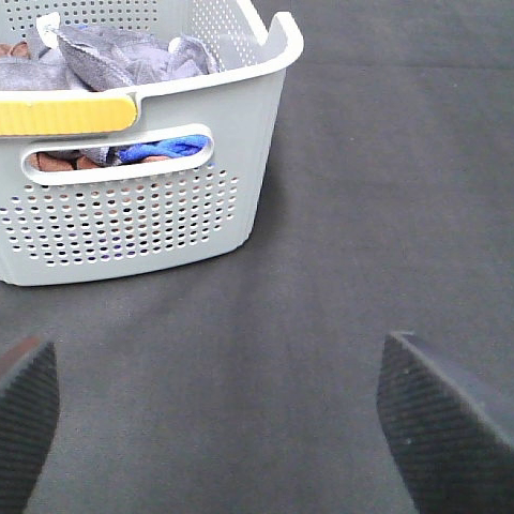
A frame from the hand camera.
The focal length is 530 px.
To align with the stationary gripper, must the blue cloth at x=180, y=147 move right? Answer yes or no. Yes.
in the photo, does the blue cloth at x=180, y=147 have to go down or up to get to the grey perforated basket at x=61, y=227? Down.
In this image, would the grey perforated basket at x=61, y=227 be right or left of the blue cloth at x=180, y=147? Left.
Quick check: if the gripper pushes 20 cm straight ahead, do the fingertips stop short of the blue cloth at x=180, y=147? Answer yes or no. Yes.
